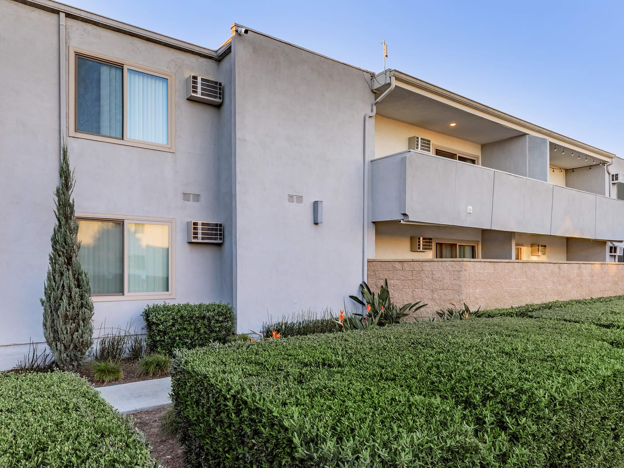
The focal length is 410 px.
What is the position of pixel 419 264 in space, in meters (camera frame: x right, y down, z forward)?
(2.36, 0.67, 8.87)

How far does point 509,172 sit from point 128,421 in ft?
45.4

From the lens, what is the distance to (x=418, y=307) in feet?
28.2

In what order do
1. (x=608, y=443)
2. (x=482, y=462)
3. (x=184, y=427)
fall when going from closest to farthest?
(x=482, y=462)
(x=608, y=443)
(x=184, y=427)

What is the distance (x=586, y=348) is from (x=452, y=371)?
5.75 ft

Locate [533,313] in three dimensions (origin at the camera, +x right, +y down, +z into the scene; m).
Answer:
(3.61, 1.30, 6.51)

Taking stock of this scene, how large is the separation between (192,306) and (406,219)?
5011mm

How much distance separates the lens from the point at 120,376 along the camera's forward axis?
6195mm

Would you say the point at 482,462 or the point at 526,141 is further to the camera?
the point at 526,141

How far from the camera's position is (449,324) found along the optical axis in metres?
5.29

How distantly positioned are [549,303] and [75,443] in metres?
8.75

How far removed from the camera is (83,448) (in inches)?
85.3

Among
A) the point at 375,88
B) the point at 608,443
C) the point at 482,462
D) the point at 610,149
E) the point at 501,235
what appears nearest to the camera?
the point at 482,462

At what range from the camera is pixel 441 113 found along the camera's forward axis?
11488 mm

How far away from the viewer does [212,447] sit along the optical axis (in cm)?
293

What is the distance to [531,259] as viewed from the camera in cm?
1506

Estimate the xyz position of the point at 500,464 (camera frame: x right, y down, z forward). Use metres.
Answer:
(1.00, 1.22, 2.12)

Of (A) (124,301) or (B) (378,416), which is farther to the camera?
(A) (124,301)

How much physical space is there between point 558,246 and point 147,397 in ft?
55.5

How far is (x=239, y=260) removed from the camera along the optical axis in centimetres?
802

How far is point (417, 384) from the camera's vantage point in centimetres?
283

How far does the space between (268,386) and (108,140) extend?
649 cm

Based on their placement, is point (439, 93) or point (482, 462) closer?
point (482, 462)
